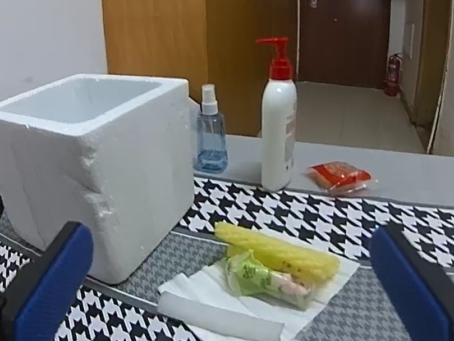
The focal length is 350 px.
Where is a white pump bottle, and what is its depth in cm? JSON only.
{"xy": [280, 127], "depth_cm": 42.7}
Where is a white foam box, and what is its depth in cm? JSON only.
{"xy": [95, 172], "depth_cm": 25.4}
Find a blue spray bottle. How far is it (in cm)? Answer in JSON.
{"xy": [211, 139], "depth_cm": 50.1}
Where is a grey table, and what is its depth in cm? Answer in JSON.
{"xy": [427, 178], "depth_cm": 46.4}
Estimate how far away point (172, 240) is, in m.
0.369
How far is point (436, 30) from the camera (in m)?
2.300
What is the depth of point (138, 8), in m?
1.564
